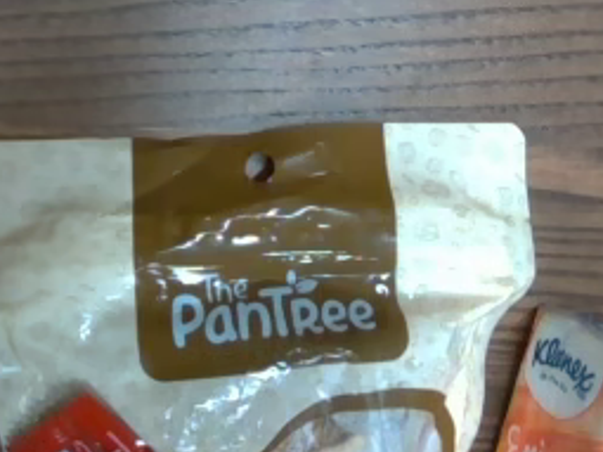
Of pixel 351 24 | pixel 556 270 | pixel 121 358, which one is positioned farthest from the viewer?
pixel 556 270

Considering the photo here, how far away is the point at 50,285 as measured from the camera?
7.52 inches

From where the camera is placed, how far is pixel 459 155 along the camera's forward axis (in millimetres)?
221

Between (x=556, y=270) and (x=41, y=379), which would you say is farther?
(x=556, y=270)

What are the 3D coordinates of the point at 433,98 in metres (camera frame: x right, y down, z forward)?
(0.037, -0.036, 0.222)

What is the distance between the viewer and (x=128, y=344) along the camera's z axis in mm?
192

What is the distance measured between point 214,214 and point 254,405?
0.051 meters

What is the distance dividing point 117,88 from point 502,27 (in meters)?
0.109

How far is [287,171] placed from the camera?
0.208m

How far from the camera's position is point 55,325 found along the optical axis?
0.191m

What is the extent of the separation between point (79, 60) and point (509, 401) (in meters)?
0.163

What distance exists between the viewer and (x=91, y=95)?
0.668 ft

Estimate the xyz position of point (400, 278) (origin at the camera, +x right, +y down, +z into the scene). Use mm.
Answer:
(26, 14, 210)

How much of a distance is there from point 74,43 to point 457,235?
11.5 centimetres

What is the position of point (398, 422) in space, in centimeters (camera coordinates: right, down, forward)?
(2.6, 5.4, 21.0)

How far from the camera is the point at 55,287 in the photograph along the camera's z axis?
7.51 inches

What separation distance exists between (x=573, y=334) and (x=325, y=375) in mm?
72

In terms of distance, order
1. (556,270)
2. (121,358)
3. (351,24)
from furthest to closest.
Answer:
1. (556,270)
2. (351,24)
3. (121,358)

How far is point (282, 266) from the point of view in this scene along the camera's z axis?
0.203 metres

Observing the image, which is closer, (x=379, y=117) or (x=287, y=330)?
(x=287, y=330)

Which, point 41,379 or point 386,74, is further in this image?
point 386,74

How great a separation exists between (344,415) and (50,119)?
111 mm

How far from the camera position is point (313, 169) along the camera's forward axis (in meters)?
0.210
